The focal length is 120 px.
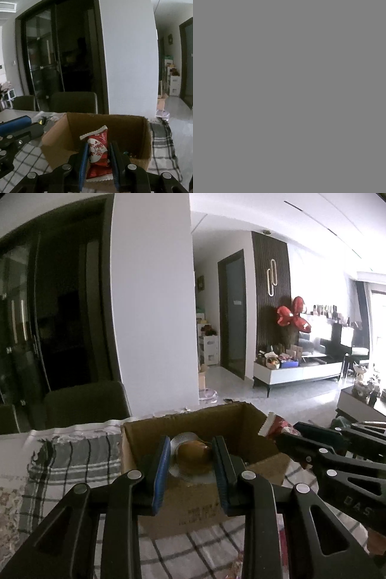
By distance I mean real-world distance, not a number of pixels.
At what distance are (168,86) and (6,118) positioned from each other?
365.6 cm

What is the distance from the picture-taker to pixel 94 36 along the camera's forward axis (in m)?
1.36

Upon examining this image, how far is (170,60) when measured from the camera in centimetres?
314.1

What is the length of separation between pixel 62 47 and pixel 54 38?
19.7 centimetres

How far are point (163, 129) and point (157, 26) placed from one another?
13.486ft

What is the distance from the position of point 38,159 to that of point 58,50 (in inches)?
60.44

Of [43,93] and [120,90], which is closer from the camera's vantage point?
[120,90]

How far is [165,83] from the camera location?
10.325 ft

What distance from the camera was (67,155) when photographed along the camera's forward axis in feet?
0.64

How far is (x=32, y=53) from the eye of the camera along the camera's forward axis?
5.567 feet

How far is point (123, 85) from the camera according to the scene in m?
1.31

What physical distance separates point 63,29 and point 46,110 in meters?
1.41

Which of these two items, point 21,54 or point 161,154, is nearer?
point 161,154

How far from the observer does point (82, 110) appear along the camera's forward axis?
0.72 metres

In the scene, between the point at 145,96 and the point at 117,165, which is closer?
the point at 117,165

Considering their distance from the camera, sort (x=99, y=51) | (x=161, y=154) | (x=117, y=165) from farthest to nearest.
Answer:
(x=99, y=51) → (x=161, y=154) → (x=117, y=165)

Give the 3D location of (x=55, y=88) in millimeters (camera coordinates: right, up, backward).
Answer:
(-652, 146, -1772)

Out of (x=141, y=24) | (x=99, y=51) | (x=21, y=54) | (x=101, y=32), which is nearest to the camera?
(x=141, y=24)

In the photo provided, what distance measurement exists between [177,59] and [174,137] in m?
2.63

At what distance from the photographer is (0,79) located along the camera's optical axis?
177.9 cm

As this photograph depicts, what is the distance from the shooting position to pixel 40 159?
347mm

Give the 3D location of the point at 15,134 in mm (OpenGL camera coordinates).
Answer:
(-85, -36, -96)

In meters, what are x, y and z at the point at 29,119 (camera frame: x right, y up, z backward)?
(-0.098, -0.030, -0.148)
